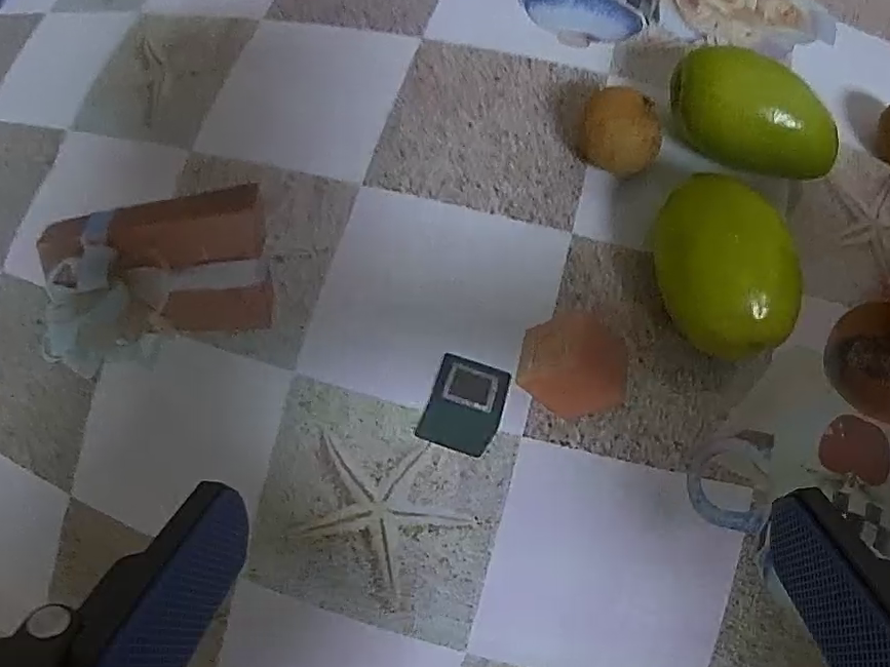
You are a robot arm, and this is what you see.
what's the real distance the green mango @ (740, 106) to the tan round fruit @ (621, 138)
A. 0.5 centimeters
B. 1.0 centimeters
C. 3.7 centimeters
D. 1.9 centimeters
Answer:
C
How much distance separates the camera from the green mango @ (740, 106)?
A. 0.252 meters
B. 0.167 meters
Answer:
B
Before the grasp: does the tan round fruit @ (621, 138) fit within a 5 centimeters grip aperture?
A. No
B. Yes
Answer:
B
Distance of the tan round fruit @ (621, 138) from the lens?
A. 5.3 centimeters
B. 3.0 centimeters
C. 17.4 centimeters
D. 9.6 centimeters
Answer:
C
